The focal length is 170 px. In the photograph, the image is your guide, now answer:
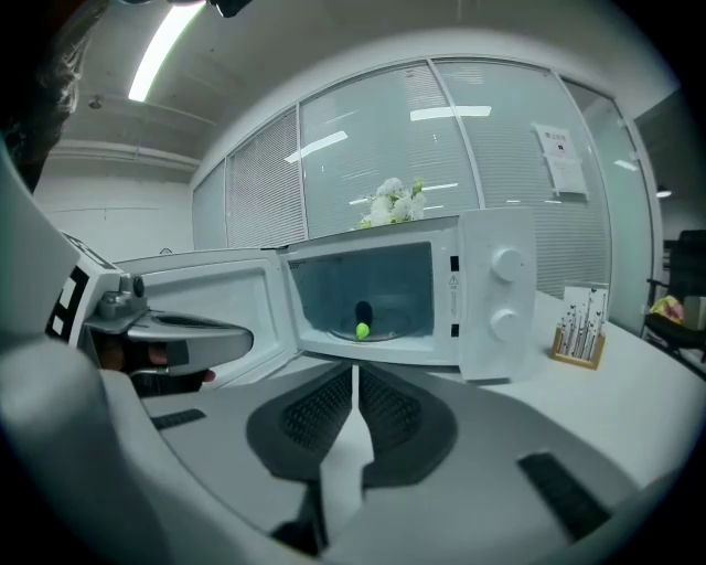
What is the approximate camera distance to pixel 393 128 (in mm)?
786

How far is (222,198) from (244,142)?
0.650m

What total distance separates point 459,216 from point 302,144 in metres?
1.354

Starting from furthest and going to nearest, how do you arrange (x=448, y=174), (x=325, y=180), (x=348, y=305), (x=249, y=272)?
1. (x=325, y=180)
2. (x=448, y=174)
3. (x=348, y=305)
4. (x=249, y=272)

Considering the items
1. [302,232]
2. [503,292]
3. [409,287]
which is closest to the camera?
[503,292]

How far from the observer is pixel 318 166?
100.6cm

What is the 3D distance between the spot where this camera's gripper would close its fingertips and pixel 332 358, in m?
0.271

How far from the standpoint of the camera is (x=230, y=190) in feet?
4.624

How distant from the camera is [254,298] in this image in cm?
28.7

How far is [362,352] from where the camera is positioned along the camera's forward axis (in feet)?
0.985

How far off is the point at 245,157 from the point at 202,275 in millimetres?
1837

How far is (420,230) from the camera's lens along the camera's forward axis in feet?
0.750

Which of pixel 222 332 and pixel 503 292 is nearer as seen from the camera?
pixel 222 332

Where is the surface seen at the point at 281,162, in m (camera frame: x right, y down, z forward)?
(-0.574, -0.947, 1.116)

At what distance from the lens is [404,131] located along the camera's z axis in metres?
0.769

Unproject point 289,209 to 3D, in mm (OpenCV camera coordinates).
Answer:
(-478, -537, 1150)

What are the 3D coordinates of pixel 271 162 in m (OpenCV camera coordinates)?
(-0.687, -0.997, 1.154)

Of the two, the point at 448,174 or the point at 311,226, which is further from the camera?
the point at 311,226

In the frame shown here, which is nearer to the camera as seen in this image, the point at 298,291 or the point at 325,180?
the point at 298,291

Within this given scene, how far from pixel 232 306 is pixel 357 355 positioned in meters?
0.247

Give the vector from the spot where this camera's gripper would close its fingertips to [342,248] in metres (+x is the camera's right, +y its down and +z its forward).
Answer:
(-0.012, -0.108, 0.177)

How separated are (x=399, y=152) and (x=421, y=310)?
903mm

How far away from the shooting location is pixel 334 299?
541 millimetres

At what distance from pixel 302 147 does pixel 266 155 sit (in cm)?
42.8

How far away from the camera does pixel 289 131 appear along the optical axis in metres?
1.046

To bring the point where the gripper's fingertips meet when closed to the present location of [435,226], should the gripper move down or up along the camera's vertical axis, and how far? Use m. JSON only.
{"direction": "up", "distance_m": 0.131}

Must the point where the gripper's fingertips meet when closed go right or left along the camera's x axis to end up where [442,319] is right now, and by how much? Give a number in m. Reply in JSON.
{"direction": "right", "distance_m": 0.147}
